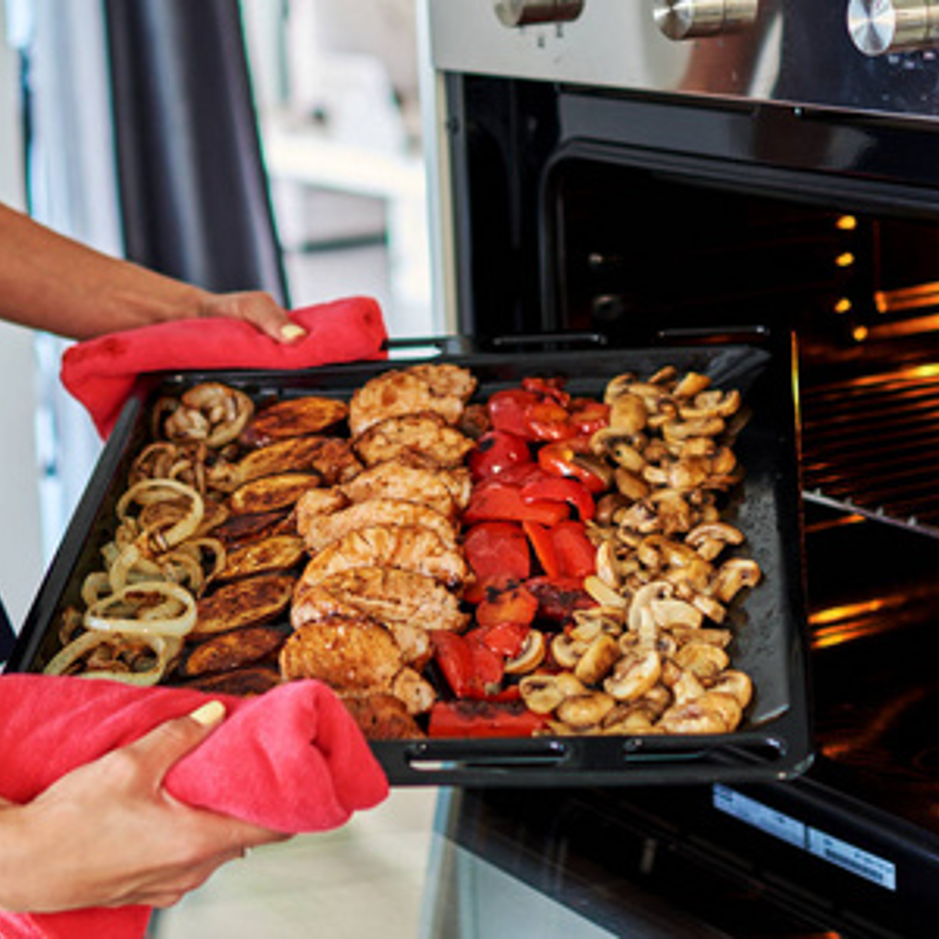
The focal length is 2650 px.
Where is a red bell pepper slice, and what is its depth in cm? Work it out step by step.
Position in the image: (483, 718)
Edge pixels: (430, 718), (546, 718)
Apparent size = 546 - 430 = 116 px
Actual size ≈ 6.3 cm
Distance from the camera = focal length * actual size / apparent size = 2650 * 6.3 / 116 = 143.9 cm
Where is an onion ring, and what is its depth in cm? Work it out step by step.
Position in the image: (111, 674)
Edge pixels: (51, 658), (179, 649)
Apparent size = sqrt((179 - 51)^2 + (658 - 649)^2) = 128 px
Actual size ≈ 7.5 cm
Distance from the camera = focal length * actual size / apparent size = 2650 * 7.5 / 128 = 155.3 cm
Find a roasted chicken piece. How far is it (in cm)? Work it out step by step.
Position in the image: (380, 599)
Edge pixels: (298, 593), (467, 615)
Apparent size = sqrt((467 - 298)^2 + (615 - 593)^2) = 170 px
Actual size ≈ 10.0 cm
Distance from the camera = focal length * actual size / apparent size = 2650 * 10.0 / 170 = 155.9 cm
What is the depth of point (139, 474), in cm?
172.4
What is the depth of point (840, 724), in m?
1.67
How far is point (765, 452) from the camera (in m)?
1.61
